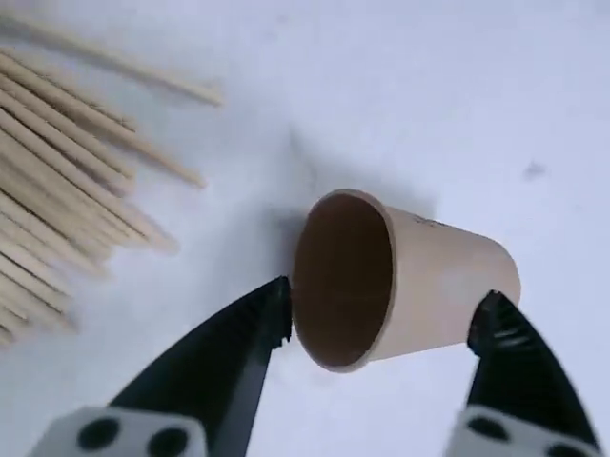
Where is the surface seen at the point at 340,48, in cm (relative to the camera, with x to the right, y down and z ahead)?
(1.4, -9.7, 23.1)

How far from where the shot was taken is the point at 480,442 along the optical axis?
73mm

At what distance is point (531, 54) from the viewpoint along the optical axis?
293 millimetres

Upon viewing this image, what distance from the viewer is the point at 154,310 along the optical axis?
193 millimetres

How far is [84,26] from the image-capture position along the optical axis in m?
0.18

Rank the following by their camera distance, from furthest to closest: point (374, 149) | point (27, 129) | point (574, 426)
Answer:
point (374, 149)
point (27, 129)
point (574, 426)

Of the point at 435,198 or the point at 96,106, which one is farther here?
the point at 435,198

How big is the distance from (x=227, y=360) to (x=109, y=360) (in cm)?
11.3

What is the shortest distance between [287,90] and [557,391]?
0.18 meters

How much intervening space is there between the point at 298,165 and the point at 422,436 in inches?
7.02

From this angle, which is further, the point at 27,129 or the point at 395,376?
the point at 395,376

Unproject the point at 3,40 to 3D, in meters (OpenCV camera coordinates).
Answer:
(-0.120, -0.072, 0.163)

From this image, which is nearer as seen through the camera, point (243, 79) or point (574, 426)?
point (574, 426)

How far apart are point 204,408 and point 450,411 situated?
0.745 ft

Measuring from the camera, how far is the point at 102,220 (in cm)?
18.1

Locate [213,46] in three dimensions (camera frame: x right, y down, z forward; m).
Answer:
(-0.047, -0.086, 0.202)

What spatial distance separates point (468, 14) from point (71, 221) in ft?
0.83

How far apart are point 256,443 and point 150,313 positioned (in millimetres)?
85

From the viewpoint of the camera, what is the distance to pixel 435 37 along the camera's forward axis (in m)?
0.26

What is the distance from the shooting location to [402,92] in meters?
0.25

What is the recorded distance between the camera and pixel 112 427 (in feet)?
0.24

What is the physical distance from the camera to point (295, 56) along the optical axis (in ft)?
0.72

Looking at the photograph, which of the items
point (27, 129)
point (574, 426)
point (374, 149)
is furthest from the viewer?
point (374, 149)
